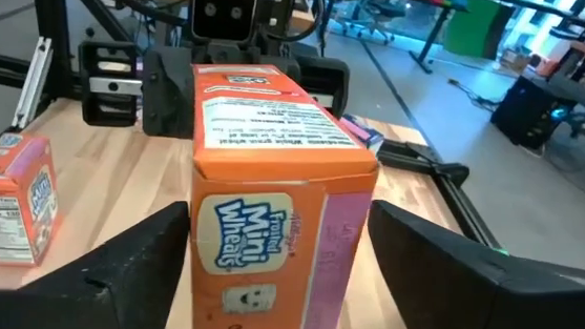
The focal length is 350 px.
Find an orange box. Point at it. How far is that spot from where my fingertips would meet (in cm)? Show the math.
Where the fingertips would meet: pixel (286, 220), depth ≈ 10.9 cm
Orange box: pixel (286, 172), depth ≈ 8.2 cm
Forward = object depth − fingertip depth = 8.2 − 10.9 = -2.7 cm
Right of the fingertips ≈ -0.3 cm
Down from the fingertips ≈ -1.6 cm
Total distance = √(forward² + right² + down²) = √((-2.7)² + (-0.3)² + (-1.6)²) = 3.2 cm
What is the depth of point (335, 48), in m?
4.251
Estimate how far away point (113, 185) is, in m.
0.476
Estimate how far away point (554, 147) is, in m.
3.194
